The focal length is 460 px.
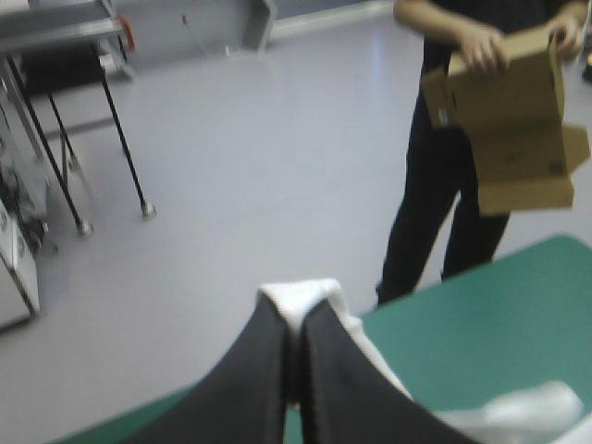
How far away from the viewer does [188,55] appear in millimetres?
4953

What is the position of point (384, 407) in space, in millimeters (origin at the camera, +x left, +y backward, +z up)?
(-13, -67, -30)

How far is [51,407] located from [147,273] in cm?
68.9

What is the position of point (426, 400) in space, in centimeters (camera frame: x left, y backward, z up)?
(-19.9, -68.3, -29.8)

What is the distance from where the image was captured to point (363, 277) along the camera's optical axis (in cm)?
202.3

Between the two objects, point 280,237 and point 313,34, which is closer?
point 280,237

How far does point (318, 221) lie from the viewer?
2.38 m

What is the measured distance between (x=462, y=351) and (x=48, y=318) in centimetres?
186.2

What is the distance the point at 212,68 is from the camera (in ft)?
15.33

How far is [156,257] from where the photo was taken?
2279mm

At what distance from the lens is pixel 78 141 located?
353.3cm

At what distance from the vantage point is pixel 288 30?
506.8 centimetres

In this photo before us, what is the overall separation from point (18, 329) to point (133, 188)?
111.5cm

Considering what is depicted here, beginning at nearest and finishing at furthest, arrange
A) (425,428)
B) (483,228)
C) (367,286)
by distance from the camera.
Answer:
(425,428) → (483,228) → (367,286)

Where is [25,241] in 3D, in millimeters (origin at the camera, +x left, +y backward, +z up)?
(1307, -2266, -210)

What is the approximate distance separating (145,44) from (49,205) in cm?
246.3

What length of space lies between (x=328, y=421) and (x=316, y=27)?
18.112 ft

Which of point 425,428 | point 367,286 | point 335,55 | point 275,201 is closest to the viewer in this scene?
point 425,428

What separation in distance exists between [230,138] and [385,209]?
1.39 meters

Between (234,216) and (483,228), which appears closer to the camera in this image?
(483,228)

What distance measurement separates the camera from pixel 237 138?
10.858ft

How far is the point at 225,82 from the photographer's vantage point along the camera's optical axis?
4.30m

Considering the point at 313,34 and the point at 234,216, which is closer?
the point at 234,216
